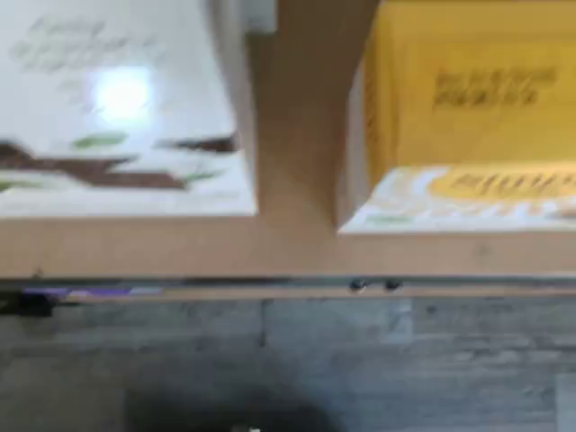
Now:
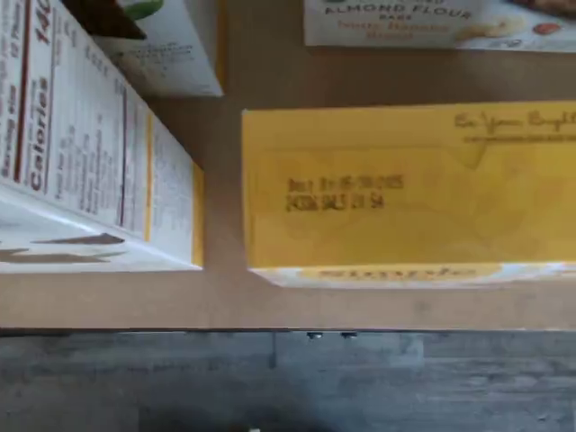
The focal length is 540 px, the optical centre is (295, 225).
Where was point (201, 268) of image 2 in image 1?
[255, 214]
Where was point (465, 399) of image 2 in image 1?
[452, 373]
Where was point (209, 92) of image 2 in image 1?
[261, 29]
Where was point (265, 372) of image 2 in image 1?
[254, 350]
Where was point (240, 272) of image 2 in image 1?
[297, 216]
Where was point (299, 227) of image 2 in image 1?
[448, 124]
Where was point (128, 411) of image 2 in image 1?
[114, 393]
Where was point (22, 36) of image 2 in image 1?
out of view
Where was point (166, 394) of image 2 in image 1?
[154, 375]
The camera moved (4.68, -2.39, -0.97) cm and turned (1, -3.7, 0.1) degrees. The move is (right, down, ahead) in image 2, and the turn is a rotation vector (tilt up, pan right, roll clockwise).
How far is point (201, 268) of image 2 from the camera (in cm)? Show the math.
Match in image 1: (255, 214)
Lens distortion: small
With the camera's turn undone = (255, 214) rotated by (-1, 3.7, -0.1) degrees = (290, 223)
Disparity in x = 290 - 201 = 89 px
Pixels from centre = 290 - 295 = -5 px
Depth = (focal length · move right - pixels from centre · move ahead) / disparity = (540 · 4.68 - (-5) · (-0.97)) / 89 = (2527.2 - 4.85) / 89 = 2522.35 / 89 = 28.3 cm
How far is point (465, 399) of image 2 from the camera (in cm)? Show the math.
Match in image 1: (452, 373)
Lens distortion: small
With the camera's turn undone = (452, 373) rotated by (-1, 3.7, -0.1) degrees = (492, 386)
Disparity in x = 492 - 465 = 27 px
Pixels from centre = 492 - 295 = 197 px
Depth = (focal length · move right - pixels from centre · move ahead) / disparity = (540 · 4.68 - 197 · (-0.97)) / 27 = (2527.2 - (-191.09)) / 27 = 2718.29 / 27 = 100.7 cm
